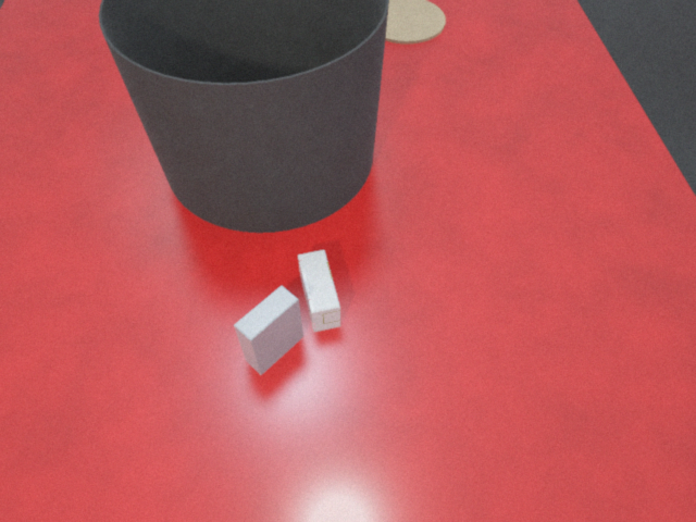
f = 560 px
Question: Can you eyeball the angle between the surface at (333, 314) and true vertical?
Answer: about 0°

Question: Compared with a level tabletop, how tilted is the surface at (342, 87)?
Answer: about 88°

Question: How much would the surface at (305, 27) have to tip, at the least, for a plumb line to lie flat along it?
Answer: about 3°

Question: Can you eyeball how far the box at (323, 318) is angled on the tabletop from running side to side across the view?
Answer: about 76°

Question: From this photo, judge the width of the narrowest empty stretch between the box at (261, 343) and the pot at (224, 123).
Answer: about 9.4 centimetres

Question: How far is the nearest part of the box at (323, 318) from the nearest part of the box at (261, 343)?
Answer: about 0.9 centimetres

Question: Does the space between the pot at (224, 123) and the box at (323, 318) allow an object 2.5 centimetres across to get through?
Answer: yes

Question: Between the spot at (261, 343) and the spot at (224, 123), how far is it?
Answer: about 15.8 centimetres

